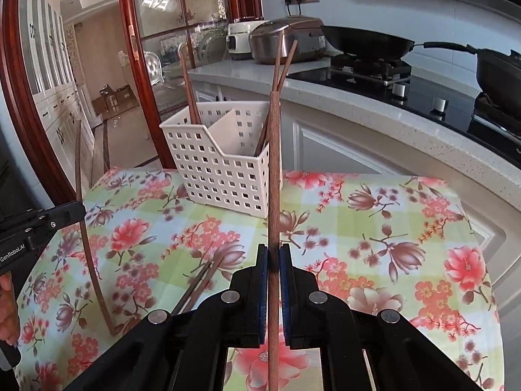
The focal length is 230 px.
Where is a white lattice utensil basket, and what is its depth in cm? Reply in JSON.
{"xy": [221, 172], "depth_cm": 29.8}
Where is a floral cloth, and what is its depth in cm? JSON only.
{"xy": [382, 241], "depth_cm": 28.2}
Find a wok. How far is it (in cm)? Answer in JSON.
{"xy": [367, 44], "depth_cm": 49.3}
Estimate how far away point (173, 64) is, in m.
1.148
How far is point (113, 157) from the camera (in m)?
2.244
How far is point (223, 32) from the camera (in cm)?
123.9
